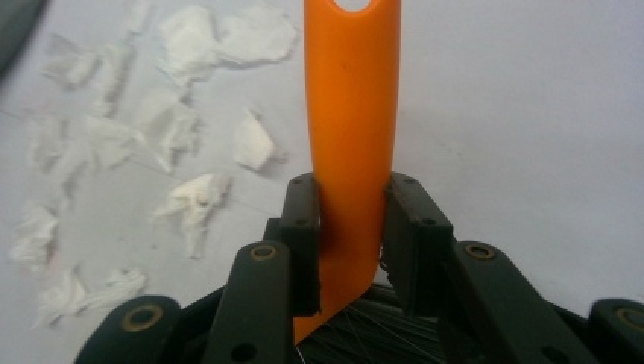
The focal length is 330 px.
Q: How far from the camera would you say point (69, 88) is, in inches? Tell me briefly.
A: Relative to the camera, point (69, 88) sits at a depth of 11.6 inches.
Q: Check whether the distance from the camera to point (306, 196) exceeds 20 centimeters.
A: No
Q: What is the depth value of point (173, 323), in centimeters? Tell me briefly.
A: In camera coordinates, point (173, 323) has a depth of 5.5 centimeters.
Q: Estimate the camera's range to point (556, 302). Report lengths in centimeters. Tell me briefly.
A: From the viewpoint of this photo, point (556, 302) is 12.5 centimeters away.
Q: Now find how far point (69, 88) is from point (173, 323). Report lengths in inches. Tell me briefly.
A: The actual distance between point (173, 323) and point (69, 88) is close to 13.0 inches.
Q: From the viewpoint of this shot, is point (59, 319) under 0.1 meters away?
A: No
